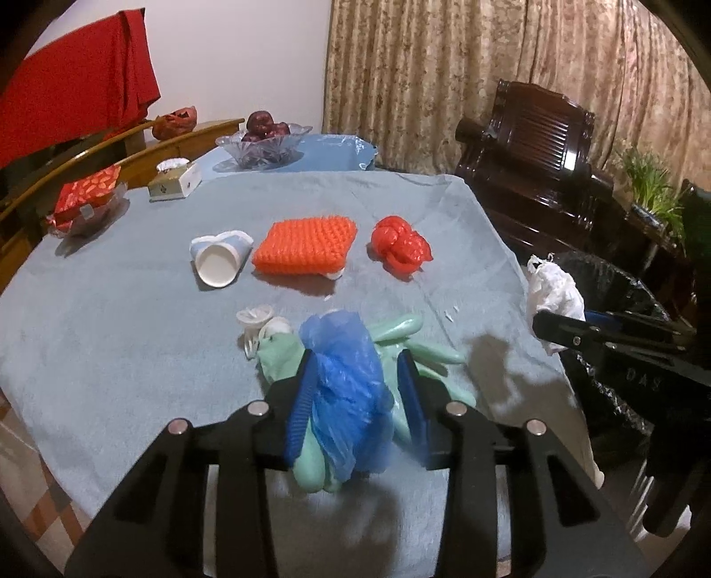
The red plastic bag @ (396, 243) is approximately 2.0 inches in width.
